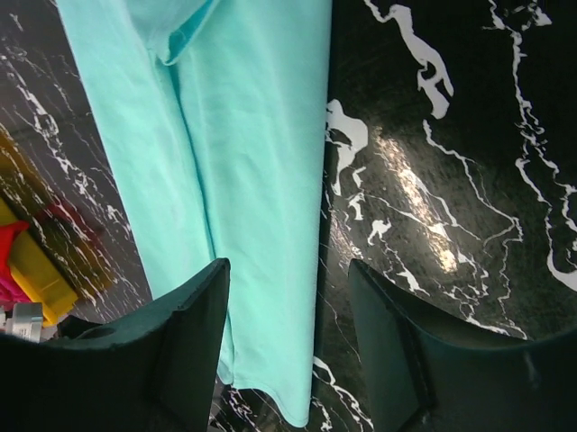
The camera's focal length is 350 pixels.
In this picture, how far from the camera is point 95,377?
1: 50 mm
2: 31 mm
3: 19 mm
1
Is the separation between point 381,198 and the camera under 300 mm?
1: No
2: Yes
2
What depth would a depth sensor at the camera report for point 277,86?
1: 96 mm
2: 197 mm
2
